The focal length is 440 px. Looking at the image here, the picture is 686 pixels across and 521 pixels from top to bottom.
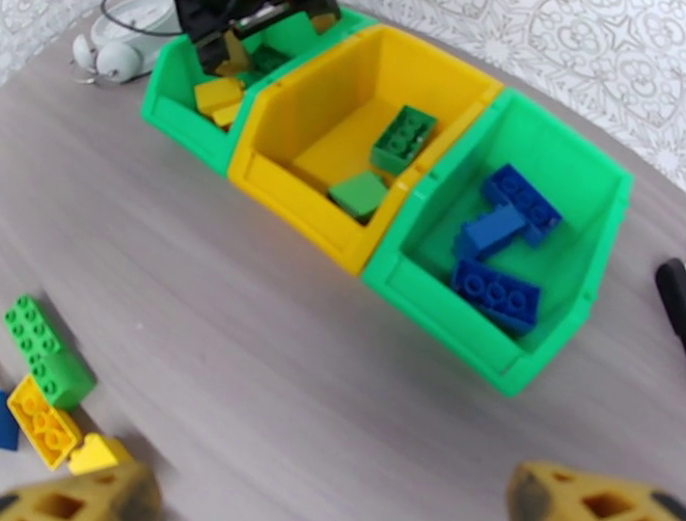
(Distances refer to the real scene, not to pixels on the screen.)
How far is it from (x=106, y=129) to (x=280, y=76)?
20.9 centimetres

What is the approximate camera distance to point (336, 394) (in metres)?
0.264

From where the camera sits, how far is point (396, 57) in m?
0.328

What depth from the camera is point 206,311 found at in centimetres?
28.5

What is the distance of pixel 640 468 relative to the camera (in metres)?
0.238

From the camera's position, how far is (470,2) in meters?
0.413

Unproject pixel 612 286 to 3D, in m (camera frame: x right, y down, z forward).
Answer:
(0.225, 0.020, 0.309)

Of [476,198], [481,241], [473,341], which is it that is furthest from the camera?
[476,198]

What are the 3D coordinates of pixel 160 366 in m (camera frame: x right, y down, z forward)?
(-0.122, 0.070, 0.266)

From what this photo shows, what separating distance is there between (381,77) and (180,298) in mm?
245

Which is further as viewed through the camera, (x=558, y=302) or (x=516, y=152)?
(x=516, y=152)

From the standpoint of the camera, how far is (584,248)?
26.3 centimetres

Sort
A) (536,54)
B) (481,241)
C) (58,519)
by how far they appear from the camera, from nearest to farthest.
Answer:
(58,519)
(481,241)
(536,54)

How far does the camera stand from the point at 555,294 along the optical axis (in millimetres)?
263

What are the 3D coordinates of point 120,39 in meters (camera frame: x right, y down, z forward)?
(-0.230, -0.232, 0.361)

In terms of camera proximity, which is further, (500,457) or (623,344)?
(623,344)

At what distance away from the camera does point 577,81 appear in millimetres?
407

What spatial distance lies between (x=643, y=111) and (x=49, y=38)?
33.45 inches

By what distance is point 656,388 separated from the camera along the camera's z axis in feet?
0.878

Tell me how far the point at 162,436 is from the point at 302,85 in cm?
25.2

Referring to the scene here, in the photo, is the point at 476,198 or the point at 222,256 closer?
the point at 222,256

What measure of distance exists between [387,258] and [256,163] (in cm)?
10.9

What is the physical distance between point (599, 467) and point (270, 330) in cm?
25.6
